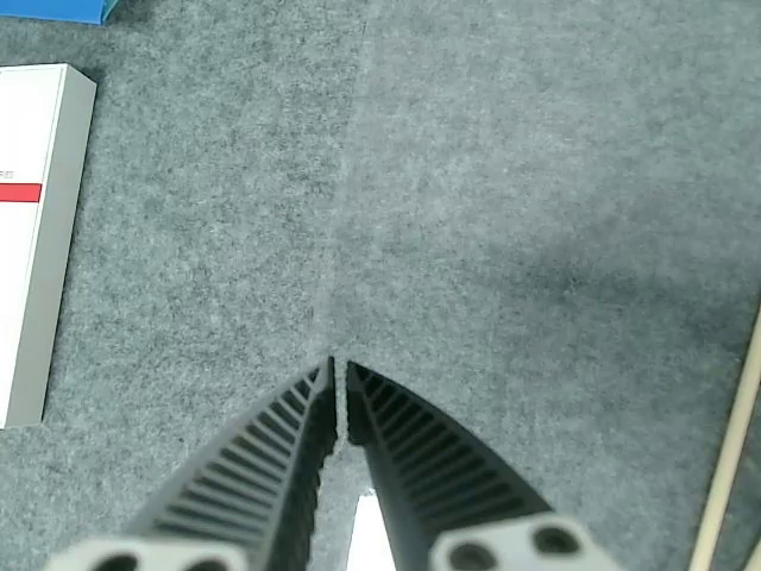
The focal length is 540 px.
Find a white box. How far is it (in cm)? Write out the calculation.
Location: (37, 226)
Opposite edges: (48, 64), (48, 381)
Span in the image = 381 - 64 = 317 px
True span ≈ 16.4 cm
Depth = focal length · true span / span in the image = 540 · 16.4 / 317 = 27.9 cm
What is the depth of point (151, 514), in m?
0.079
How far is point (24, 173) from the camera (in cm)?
27.2
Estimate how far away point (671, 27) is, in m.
0.225
